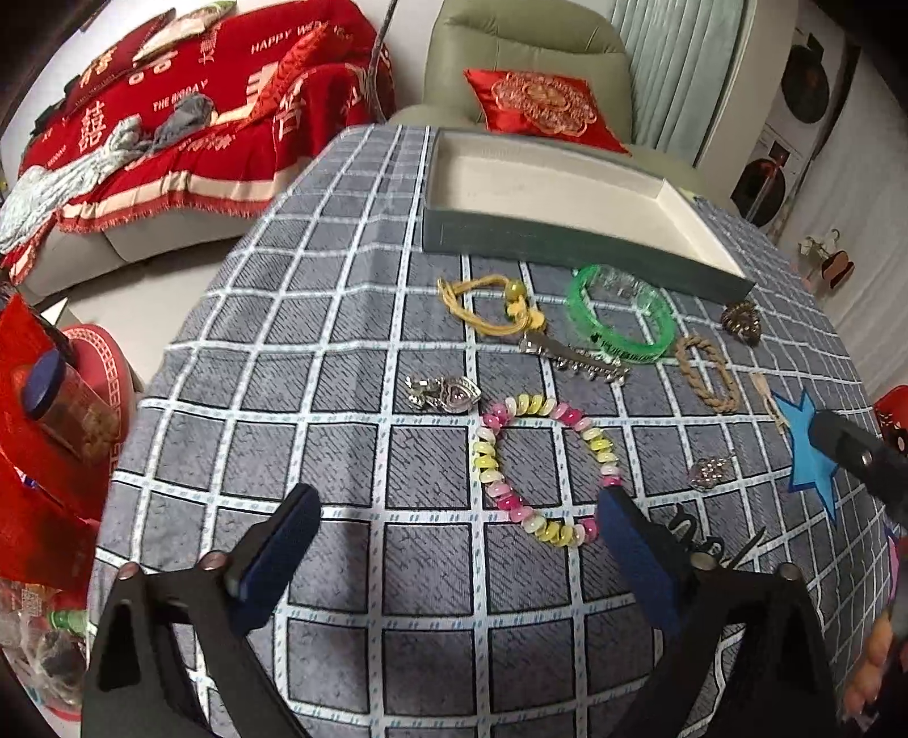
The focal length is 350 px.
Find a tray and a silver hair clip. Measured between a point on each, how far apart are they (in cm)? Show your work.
Tray: pixel (525, 198), depth ≈ 27.7 cm
Silver hair clip: pixel (452, 395), depth ≈ 15.9 cm
Offset across the image ≈ 18.4 cm
Depth offset = 27.7 − 15.9 = 11.8 cm
Distance = √(offset across the image² + depth offset²) = √(18.4² + 11.8²) = 21.9 cm
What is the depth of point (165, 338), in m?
0.805
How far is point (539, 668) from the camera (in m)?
0.099
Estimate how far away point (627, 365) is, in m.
0.183
